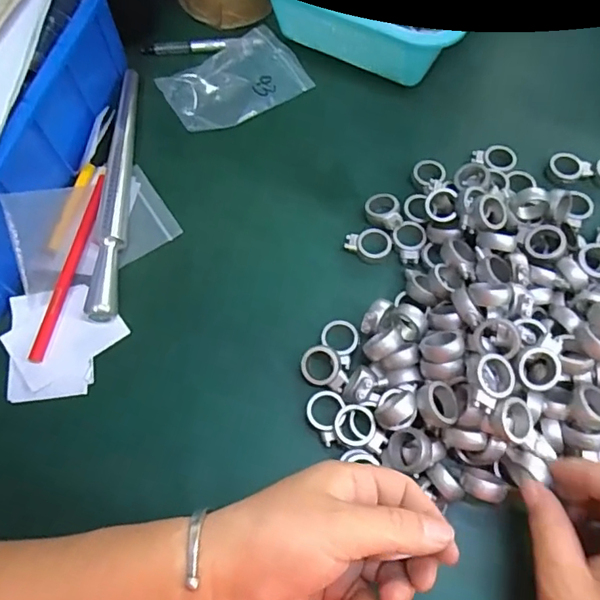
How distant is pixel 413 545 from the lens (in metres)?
0.227

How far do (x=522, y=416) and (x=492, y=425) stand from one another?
2.1 cm

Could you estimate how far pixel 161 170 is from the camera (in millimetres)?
423

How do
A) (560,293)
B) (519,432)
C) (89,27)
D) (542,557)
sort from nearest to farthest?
(542,557) → (519,432) → (560,293) → (89,27)

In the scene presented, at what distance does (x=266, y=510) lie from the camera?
22.7cm

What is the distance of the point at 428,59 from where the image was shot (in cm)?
44.1

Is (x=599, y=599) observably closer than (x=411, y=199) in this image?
Yes

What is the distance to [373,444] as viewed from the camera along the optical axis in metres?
0.313

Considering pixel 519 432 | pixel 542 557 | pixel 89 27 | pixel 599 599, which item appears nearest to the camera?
pixel 599 599

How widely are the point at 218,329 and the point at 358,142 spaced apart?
20.3 cm

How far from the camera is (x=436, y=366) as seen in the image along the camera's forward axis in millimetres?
316

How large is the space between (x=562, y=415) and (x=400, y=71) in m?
0.304

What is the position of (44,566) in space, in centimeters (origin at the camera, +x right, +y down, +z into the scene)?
(-11.6, 12.1, 23.2)

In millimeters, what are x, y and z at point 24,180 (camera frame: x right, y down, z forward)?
(-193, -84, 359)

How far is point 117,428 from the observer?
34.5 centimetres

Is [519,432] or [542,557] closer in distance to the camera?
[542,557]

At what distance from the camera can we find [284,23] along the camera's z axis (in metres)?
0.456

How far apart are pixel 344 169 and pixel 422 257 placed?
0.339ft

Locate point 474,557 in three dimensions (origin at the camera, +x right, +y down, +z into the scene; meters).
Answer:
(0.104, 0.153, 0.304)

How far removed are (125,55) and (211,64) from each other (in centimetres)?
7.8

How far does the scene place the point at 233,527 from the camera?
22.5cm

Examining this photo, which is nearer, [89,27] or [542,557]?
[542,557]

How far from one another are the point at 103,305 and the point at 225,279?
3.42 inches
